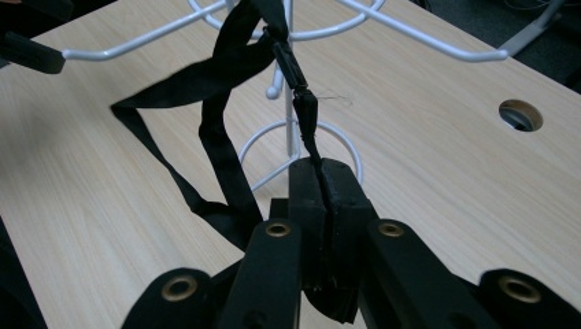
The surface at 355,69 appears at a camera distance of 39.7 cm.
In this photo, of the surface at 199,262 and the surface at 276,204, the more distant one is the surface at 199,262.
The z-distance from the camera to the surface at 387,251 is 6.4 cm.
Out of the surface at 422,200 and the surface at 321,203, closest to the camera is the surface at 321,203.
